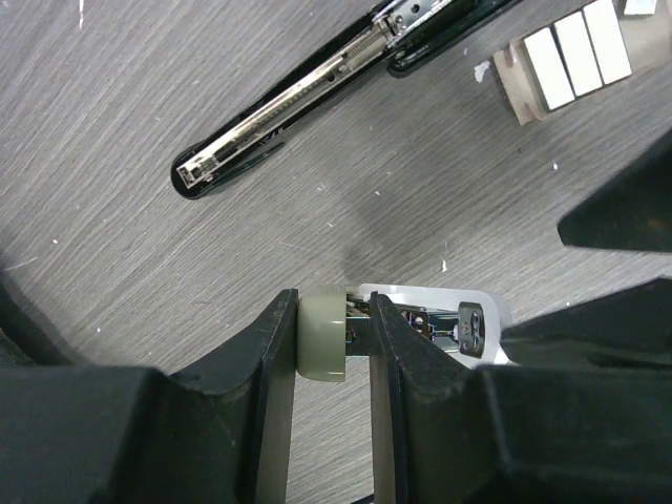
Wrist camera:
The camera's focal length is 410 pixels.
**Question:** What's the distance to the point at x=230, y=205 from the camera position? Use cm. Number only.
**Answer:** 26.2

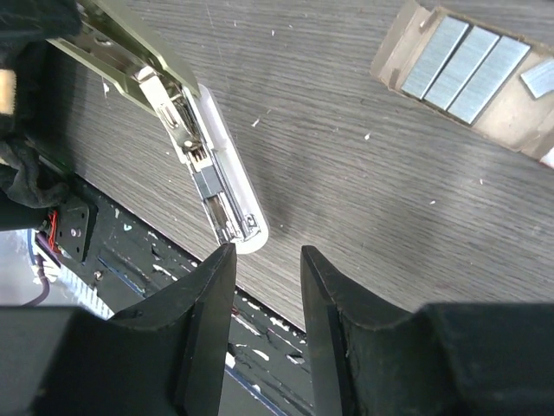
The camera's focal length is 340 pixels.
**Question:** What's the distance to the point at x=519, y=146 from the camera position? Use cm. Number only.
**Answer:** 14.8

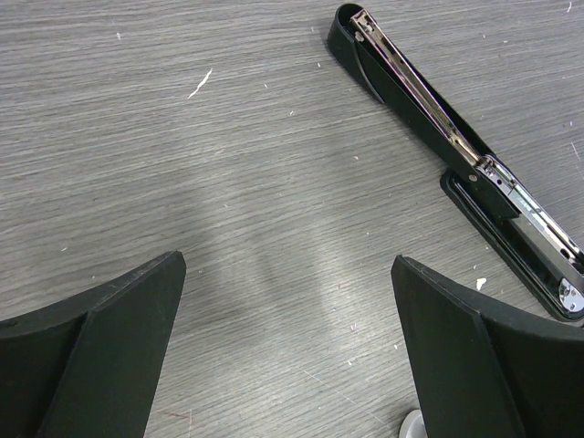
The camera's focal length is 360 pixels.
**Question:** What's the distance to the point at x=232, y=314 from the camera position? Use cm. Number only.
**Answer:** 21.5

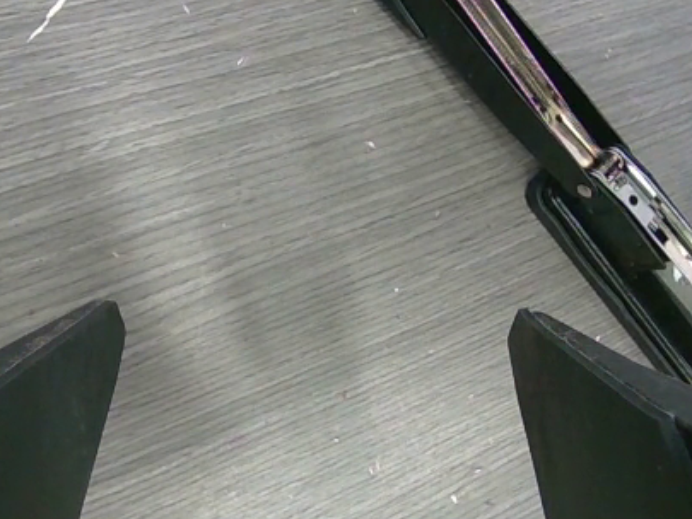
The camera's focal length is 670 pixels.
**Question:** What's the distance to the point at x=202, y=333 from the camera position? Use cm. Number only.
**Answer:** 21.7

